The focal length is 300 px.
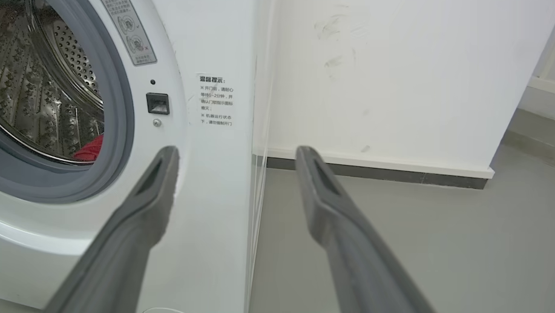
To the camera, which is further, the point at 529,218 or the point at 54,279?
the point at 529,218

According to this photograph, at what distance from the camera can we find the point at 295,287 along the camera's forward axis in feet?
2.245

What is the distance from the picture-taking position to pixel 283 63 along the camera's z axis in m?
0.851

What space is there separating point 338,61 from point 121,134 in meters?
0.670

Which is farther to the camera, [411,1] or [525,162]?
[525,162]

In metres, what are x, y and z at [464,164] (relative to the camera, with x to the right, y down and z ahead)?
(0.560, 0.021, 0.977)

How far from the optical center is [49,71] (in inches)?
25.77

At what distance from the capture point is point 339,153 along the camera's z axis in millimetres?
1001

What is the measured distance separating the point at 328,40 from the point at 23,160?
29.16 inches

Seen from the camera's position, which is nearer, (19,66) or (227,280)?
(227,280)

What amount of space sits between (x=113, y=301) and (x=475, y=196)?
1.143m

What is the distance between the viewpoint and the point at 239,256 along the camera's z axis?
1.252 ft

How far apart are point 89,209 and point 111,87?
205mm

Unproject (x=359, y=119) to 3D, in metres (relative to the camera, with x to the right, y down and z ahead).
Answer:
(0.242, -0.113, 0.927)

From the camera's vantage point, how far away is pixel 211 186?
0.320 meters

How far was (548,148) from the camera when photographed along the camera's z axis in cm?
121.2

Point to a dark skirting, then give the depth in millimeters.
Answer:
[381, 174], 1022 millimeters

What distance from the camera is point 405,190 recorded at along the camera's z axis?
100.7 cm
